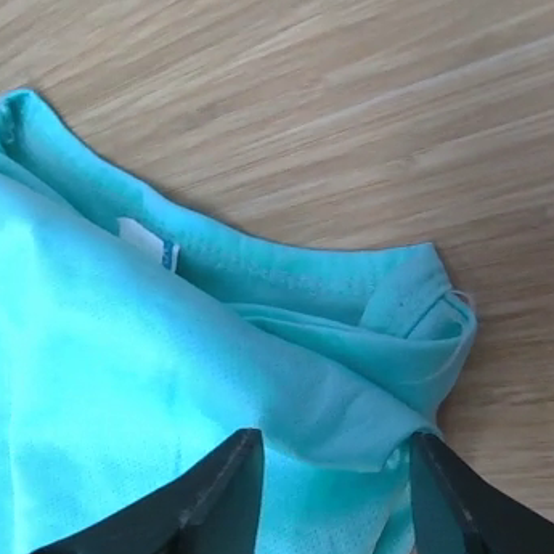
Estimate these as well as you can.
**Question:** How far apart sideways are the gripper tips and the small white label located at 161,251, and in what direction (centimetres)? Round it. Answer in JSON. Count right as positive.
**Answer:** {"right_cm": -6}

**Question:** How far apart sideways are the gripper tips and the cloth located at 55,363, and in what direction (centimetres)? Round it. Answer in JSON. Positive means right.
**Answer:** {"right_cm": -9}

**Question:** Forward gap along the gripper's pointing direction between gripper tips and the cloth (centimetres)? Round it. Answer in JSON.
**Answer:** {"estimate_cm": 5}

